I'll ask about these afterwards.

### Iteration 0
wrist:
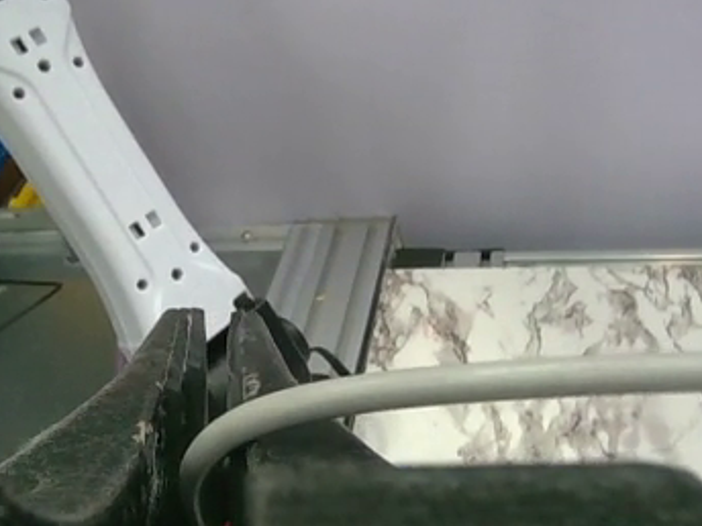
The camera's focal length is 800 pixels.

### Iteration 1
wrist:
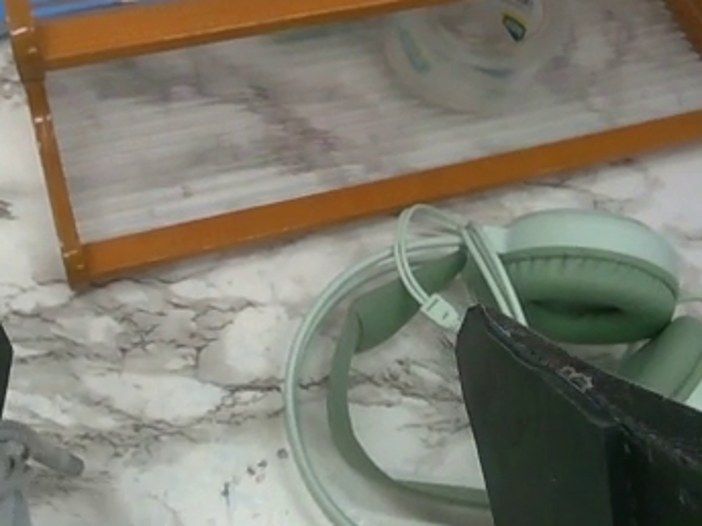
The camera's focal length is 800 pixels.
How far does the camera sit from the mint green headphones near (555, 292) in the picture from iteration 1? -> 42.4 cm
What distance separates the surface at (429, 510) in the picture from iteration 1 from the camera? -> 43.3 cm
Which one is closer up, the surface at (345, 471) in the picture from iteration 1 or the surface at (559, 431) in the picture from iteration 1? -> the surface at (559, 431) in the picture from iteration 1
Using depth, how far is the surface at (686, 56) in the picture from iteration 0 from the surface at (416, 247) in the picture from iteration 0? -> 25.8 cm
